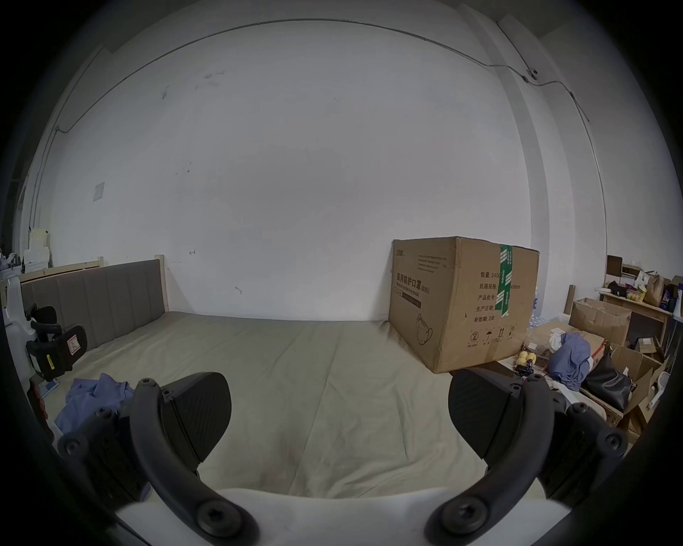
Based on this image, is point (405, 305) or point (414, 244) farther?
point (405, 305)

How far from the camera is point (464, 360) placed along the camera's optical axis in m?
0.646

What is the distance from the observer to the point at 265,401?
47.5 cm

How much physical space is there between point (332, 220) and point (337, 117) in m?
0.696

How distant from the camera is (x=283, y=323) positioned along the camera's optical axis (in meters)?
1.090

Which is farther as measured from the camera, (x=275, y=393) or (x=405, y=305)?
(x=405, y=305)

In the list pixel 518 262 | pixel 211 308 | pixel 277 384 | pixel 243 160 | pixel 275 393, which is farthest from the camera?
pixel 211 308

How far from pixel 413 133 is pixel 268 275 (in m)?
1.320

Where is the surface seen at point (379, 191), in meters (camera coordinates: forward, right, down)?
(1.134, 0.227, -0.491)

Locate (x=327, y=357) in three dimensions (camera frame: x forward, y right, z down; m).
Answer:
(0.756, -0.056, 0.333)

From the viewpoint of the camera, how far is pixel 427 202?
1171mm

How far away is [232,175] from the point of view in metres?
1.022

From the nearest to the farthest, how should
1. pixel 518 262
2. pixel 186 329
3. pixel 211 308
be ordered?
pixel 518 262, pixel 186 329, pixel 211 308

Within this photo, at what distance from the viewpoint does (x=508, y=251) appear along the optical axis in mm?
603

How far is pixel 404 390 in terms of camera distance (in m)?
0.558

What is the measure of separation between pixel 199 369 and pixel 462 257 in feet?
3.218

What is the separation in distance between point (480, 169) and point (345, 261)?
1.261 meters

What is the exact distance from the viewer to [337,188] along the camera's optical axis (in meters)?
1.107

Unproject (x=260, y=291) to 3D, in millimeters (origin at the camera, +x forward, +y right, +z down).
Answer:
(1138, -480, 104)

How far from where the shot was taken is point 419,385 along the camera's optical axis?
0.578 metres

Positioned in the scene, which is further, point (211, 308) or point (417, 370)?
point (211, 308)

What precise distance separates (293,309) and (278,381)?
0.618 m

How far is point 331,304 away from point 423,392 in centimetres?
75.6
